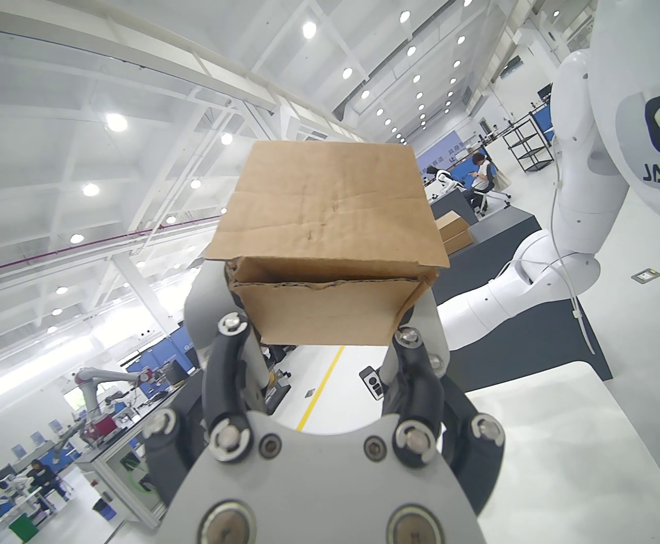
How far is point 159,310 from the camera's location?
6176 mm

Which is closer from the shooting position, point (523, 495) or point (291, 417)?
point (523, 495)

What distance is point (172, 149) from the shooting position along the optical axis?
4533 mm

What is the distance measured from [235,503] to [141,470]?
3431 millimetres

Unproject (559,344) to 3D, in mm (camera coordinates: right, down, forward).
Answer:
(1118, 325, 1092)

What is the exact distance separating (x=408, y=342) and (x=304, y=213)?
0.060 m

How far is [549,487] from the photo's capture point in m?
0.397

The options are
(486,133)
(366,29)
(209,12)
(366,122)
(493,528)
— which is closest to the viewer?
(493,528)

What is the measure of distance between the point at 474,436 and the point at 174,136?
582.0cm

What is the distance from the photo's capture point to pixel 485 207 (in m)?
4.740

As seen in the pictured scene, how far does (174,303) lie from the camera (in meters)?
7.351

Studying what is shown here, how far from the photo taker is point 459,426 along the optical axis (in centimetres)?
7.2

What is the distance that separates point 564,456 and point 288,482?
67.7 cm

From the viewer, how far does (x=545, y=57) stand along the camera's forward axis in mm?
5660

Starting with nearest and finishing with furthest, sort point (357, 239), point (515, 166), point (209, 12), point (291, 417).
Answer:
point (357, 239) < point (291, 417) < point (209, 12) < point (515, 166)

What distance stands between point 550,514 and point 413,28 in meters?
7.714

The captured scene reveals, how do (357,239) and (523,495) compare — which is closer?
(357,239)

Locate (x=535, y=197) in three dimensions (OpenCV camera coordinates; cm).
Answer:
(345.0, -126.4, 378.9)

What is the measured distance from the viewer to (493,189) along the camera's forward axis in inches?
191.43

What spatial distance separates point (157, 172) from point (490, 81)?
9.575 metres

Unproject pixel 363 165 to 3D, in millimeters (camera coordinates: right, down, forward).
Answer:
(18, -49, 109)

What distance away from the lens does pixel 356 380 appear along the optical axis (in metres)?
2.495

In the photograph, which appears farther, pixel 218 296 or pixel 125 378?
pixel 125 378
